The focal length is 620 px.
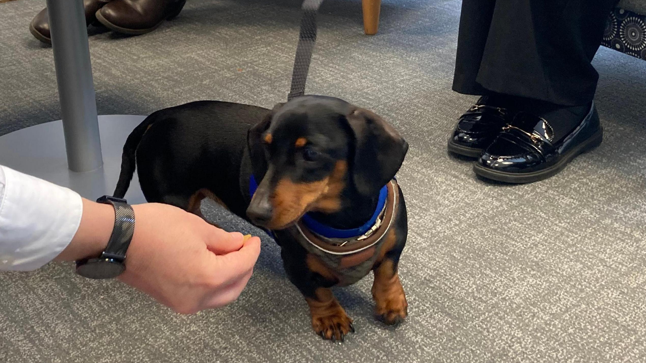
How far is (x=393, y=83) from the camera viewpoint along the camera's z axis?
5.93ft

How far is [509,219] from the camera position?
1.18 metres

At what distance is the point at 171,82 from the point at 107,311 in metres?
1.01

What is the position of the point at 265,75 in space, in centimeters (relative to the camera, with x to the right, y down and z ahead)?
(-17, -32, 188)

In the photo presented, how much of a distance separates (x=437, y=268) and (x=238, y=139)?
1.30 feet

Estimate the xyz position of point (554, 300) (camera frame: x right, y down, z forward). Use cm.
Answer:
(36, 19, 98)

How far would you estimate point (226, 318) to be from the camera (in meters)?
0.96

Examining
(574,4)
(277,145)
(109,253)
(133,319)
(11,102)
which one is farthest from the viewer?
(11,102)

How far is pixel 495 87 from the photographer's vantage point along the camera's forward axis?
1.32 metres

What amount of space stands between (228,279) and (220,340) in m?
0.45

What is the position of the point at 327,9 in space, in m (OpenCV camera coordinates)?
(0.02, -0.69, 2.50)

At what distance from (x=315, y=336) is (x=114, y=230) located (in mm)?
503

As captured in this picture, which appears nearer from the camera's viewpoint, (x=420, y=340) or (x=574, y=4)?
(x=420, y=340)

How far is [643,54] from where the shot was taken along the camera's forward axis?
1389 mm

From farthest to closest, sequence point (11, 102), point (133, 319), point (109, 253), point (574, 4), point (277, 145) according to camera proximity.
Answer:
point (11, 102) → point (574, 4) → point (133, 319) → point (277, 145) → point (109, 253)

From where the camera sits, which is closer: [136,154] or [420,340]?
[420,340]

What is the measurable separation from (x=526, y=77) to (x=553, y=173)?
0.21 meters

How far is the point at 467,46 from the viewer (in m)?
1.42

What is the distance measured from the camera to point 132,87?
1805 mm

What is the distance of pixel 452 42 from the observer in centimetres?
214

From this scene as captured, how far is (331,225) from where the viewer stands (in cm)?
85

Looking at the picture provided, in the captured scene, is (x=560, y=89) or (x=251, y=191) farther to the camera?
(x=560, y=89)

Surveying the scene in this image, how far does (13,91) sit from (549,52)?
4.69ft
